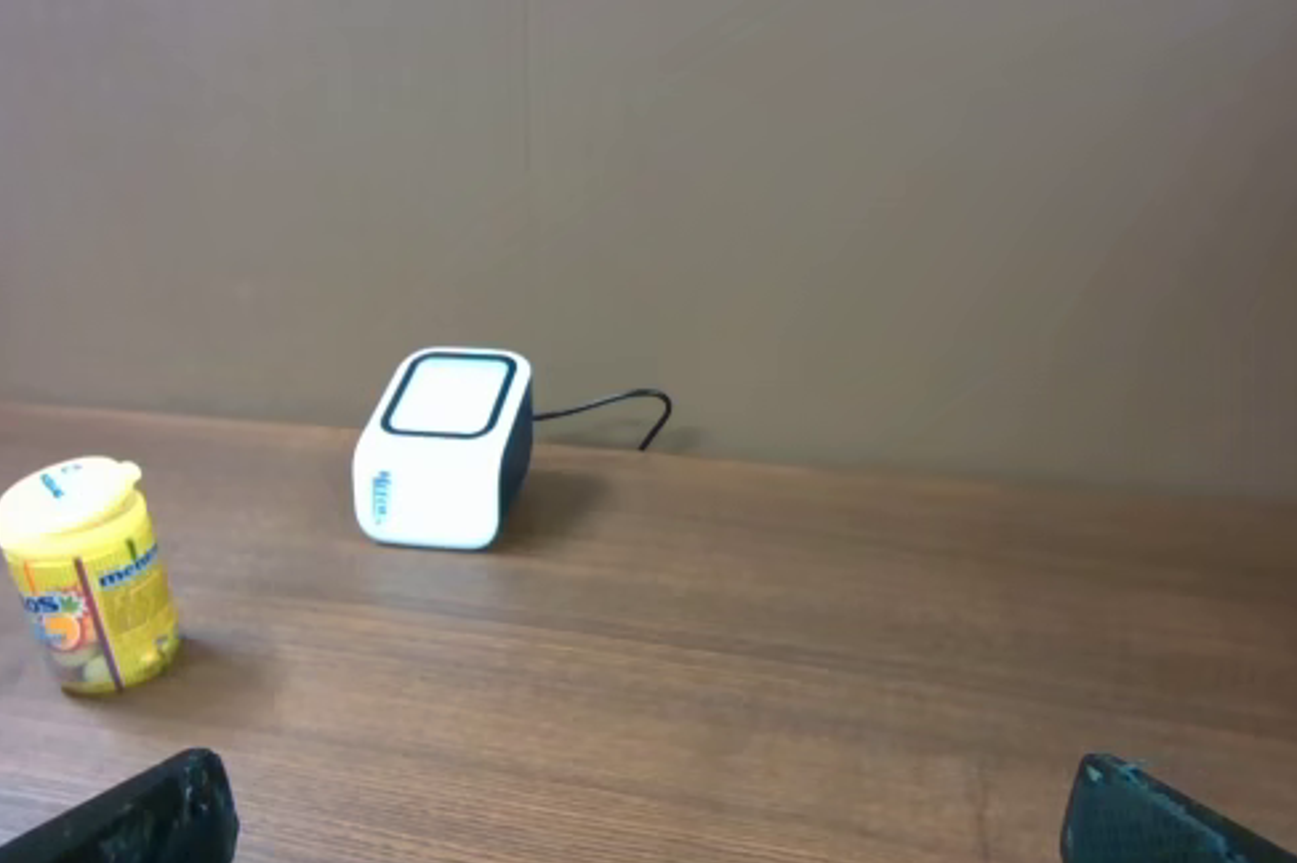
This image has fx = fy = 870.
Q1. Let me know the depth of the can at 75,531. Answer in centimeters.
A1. 36 cm

